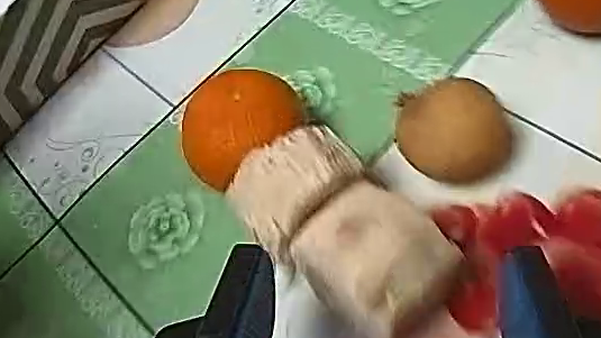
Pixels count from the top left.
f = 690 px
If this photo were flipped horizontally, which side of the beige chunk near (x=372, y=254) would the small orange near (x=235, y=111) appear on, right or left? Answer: Right
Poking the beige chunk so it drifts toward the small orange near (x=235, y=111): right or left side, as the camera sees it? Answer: Right
